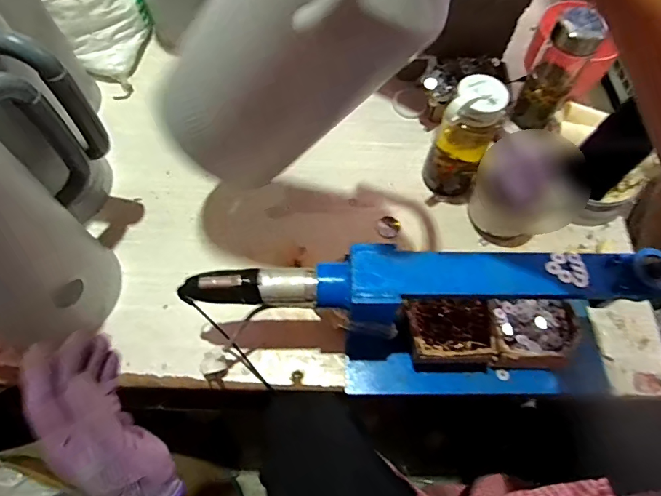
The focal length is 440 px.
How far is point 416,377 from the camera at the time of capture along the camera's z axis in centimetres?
58.2

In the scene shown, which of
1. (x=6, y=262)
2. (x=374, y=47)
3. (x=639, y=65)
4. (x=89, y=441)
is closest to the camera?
(x=639, y=65)

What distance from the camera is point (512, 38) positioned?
2.526 feet

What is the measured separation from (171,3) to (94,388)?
635 millimetres

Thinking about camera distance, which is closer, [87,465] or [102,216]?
[87,465]

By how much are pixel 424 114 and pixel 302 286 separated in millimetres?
458

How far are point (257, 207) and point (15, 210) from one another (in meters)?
0.312

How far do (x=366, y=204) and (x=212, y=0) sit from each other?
0.390 metres

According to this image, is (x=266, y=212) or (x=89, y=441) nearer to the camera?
(x=89, y=441)

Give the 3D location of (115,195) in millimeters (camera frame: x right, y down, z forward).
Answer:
(-334, -82, 699)

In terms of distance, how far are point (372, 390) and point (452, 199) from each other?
337mm

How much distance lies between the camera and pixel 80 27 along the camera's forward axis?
0.758 meters

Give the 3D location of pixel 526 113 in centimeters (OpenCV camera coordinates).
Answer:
(34.8, -23.8, 77.1)

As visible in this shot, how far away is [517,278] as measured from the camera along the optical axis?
0.467 meters

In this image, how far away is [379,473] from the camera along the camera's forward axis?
0.544m

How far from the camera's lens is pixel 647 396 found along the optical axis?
57.4 centimetres

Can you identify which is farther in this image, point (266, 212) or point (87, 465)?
point (266, 212)

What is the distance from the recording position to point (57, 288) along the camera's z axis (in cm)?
51.4

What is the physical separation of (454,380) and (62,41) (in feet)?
2.515

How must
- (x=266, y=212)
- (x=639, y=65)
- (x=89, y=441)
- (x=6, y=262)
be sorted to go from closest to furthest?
(x=639, y=65)
(x=89, y=441)
(x=6, y=262)
(x=266, y=212)

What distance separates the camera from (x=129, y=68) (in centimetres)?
81.1

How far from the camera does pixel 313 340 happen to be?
2.032ft

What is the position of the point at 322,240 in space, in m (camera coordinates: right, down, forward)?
(-0.011, -0.012, 0.678)
